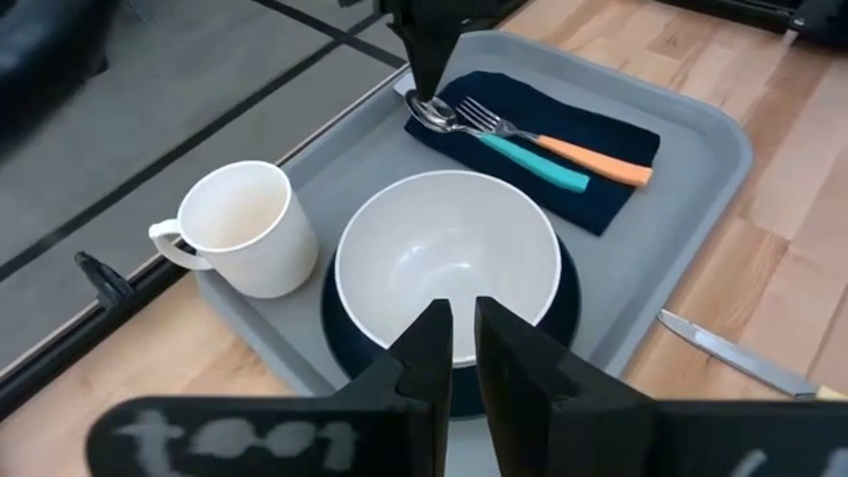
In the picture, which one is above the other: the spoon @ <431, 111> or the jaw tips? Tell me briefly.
The spoon @ <431, 111> appears above the jaw tips in the picture.
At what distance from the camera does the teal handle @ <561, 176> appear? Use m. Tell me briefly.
I'd say 0.401 meters.
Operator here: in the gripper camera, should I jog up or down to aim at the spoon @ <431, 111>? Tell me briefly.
Up, as the camera sees it.
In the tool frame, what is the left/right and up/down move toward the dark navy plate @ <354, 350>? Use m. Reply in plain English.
0.064 meters to the left and 0.126 meters down in the gripper's frame.
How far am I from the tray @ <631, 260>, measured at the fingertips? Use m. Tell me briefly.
That's about 0.299 meters.
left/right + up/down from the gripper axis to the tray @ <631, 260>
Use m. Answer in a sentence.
Move the gripper 0.161 meters to the right and 0.081 meters down.
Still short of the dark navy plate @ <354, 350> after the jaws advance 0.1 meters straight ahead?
yes
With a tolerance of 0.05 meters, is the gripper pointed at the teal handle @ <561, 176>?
no
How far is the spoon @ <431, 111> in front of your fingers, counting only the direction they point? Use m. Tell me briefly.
0.384 meters forward.
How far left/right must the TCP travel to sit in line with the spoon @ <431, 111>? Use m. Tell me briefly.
Maybe 0.007 meters to the left.
